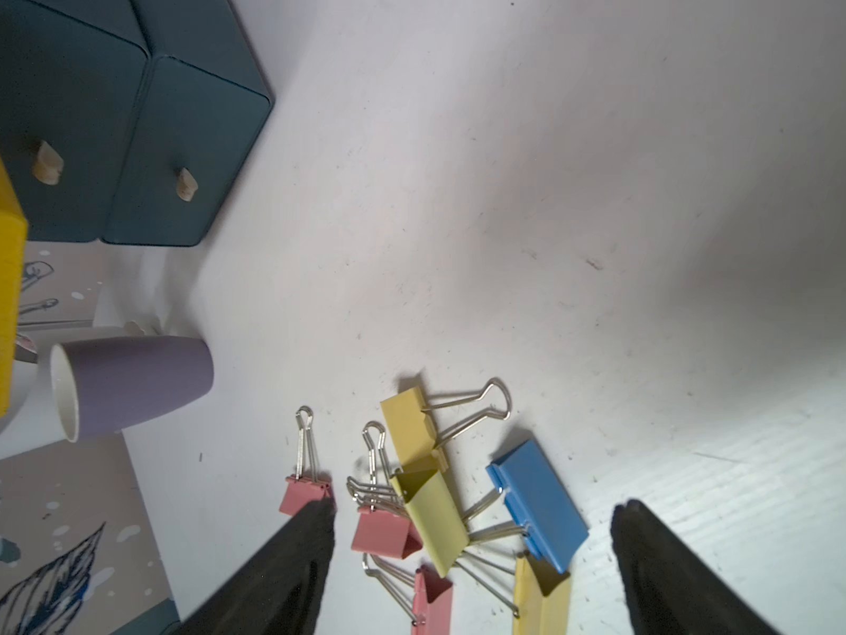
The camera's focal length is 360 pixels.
My fingers vs the blue binder clip at (555, 532): how far apart, left to right in m? 0.039 m to the right.
How far in front of the tool tip does the blue binder clip at (555, 532) sit along the gripper's axis, ignoring sideways offset in m? 0.044 m.
From the hand camera, give the blue binder clip at (555, 532)'s vertical offset from the gripper centerline. In m, please. 0.071 m down.
